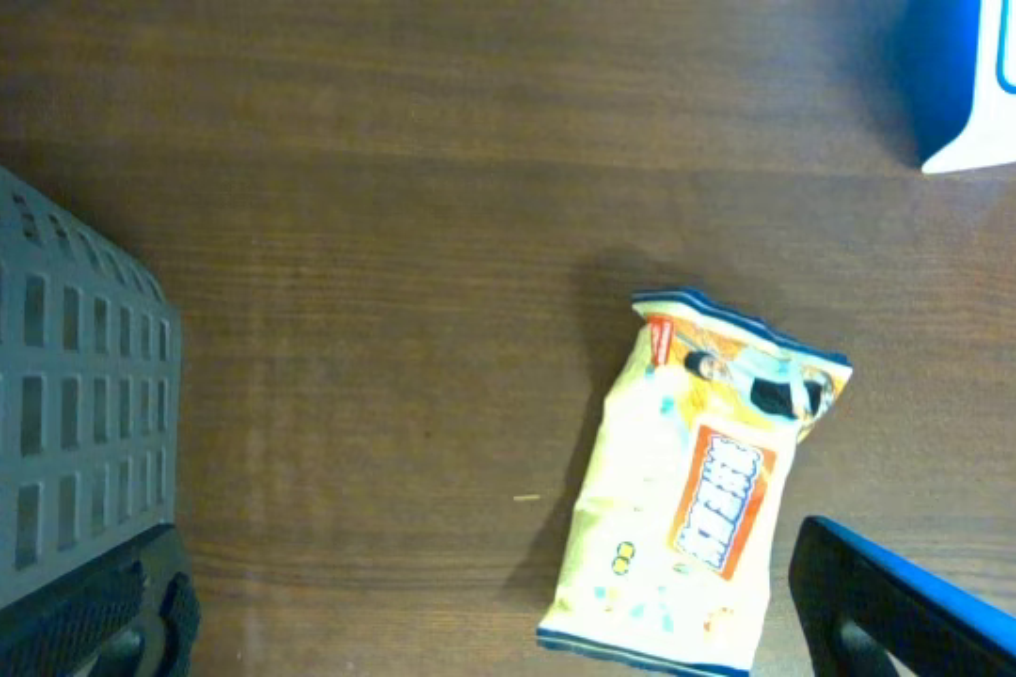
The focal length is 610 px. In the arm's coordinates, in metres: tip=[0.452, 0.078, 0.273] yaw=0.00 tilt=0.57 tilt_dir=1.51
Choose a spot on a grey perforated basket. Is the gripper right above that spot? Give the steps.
Grey perforated basket: at (34, 320)
Going straight down, the gripper lands at: (474, 447)
Error right in the picture ≈ -0.149 m
Error up in the picture ≈ 0.050 m
Picture right, in the arm's axes = (cos(yaw), sin(yaw)) = (cos(0.00), sin(0.00)) = (1.000, 0.000)
Picture up, in the arm's axes = (-sin(yaw), cos(yaw)) = (0.000, 1.000)
Move = error right · picture right + error up · picture up = -0.149 · (1.000, 0.000) + 0.050 · (0.000, 1.000) = (-0.149, 0.050) m
New position = tip + move = (0.452, 0.078) + (-0.149, 0.050) = (0.303, 0.128) m
Length of the move = √((-0.149)² + 0.050²) = 0.157 m
Lined up (within 0.02 m)? 0.157 ≥ 0.02, so no
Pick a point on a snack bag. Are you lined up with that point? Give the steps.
Snack bag: at (725, 392)
Going straight down, the gripper lands at: (474, 447)
Error right in the picture ≈ 0.138 m
Error up in the picture ≈ 0.035 m
Picture right, in the arm's axes = (cos(yaw), sin(yaw)) = (cos(0.00), sin(0.00)) = (1.000, 0.000)
Picture up, in the arm's axes = (-sin(yaw), cos(yaw)) = (0.000, 1.000)
Move = error right · picture right + error up · picture up = 0.138 · (1.000, 0.000) + 0.035 · (0.000, 1.000) = (0.138, 0.035) m
New position = tip + move = (0.452, 0.078) + (0.138, 0.035) = (0.590, 0.113) m
Length of the move = √(0.138² + 0.035²) = 0.142 m
Lined up (within 0.02 m)? 0.142 ≥ 0.02, so no
